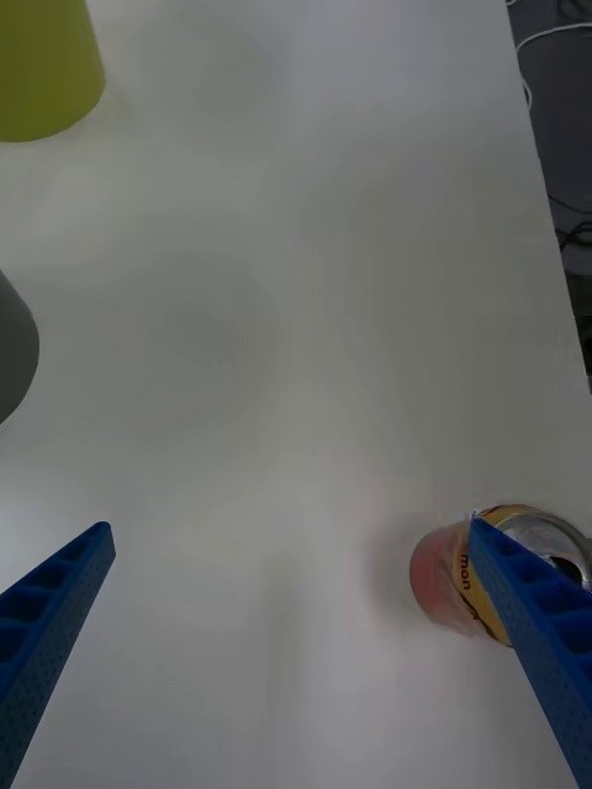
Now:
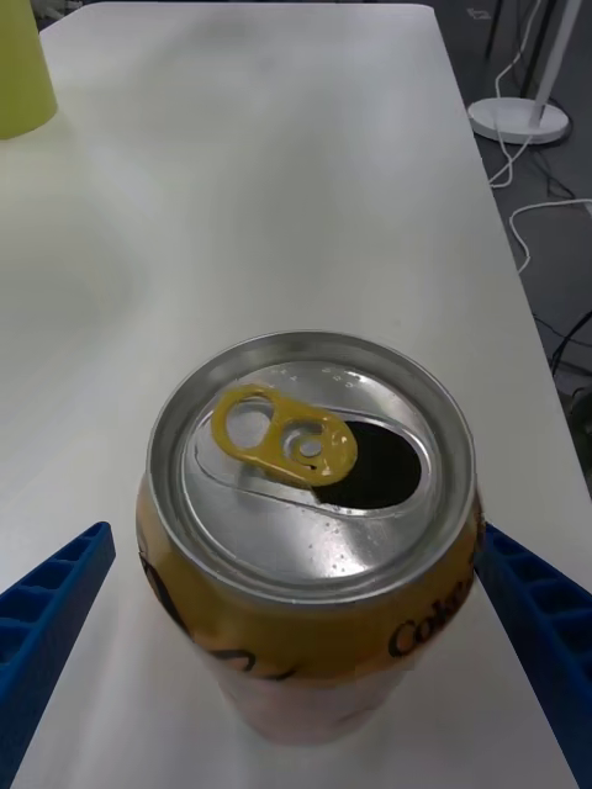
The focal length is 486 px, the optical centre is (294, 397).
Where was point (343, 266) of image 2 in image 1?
[431, 284]
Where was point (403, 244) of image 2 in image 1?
[476, 255]
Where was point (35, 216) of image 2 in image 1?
[152, 236]
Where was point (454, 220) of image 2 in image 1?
[515, 222]
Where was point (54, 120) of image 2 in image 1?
[109, 88]
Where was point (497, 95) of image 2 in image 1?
out of view
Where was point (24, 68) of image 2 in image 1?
[82, 45]
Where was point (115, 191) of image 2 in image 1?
[212, 198]
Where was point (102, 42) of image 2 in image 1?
out of view
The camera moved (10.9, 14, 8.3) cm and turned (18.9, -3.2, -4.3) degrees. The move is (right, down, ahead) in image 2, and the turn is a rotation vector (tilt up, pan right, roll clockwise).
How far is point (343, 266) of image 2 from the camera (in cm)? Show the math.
In image 1: (431, 284)
Lens distortion: small
With the camera's turn undone = (431, 284) rotated by (-18.9, 3.2, 4.3) degrees = (460, 457)
Shift in y = 457 - 266 = 191 px
Pixels from centre = 457 - 397 = 60 px
Depth = (focal length * move down - pixels from centre * move ahead) / shift = (486 * 14 - 60 * 8.3) / 191 = (6804 - 498) / 191 = 6306 / 191 = 33.0 cm
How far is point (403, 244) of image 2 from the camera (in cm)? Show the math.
In image 1: (476, 255)
Lens distortion: small
With the camera's turn undone = (476, 255) rotated by (-18.9, 3.2, 4.3) degrees = (505, 433)
Shift in y = 433 - 244 = 189 px
Pixels from centre = 433 - 397 = 36 px
Depth = (focal length * move down - pixels from centre * move ahead) / shift = (486 * 14 - 36 * 8.3) / 189 = (6804 - 298.8) / 189 = 6505.2 / 189 = 34.4 cm
